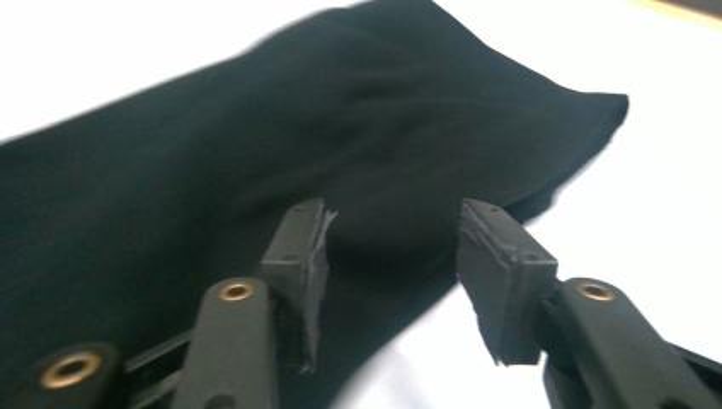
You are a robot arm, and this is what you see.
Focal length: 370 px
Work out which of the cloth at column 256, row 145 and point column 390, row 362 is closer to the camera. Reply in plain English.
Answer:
Comparing how far the cloth at column 256, row 145 and point column 390, row 362 are from the camera, the nearer is point column 390, row 362.
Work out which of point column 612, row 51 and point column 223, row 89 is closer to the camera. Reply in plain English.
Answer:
Comparing how far point column 612, row 51 and point column 223, row 89 are from the camera, the nearer is point column 223, row 89.
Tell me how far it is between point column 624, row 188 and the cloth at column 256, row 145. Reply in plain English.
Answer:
The 3D distance between point column 624, row 188 and the cloth at column 256, row 145 comes to 18.3 cm.
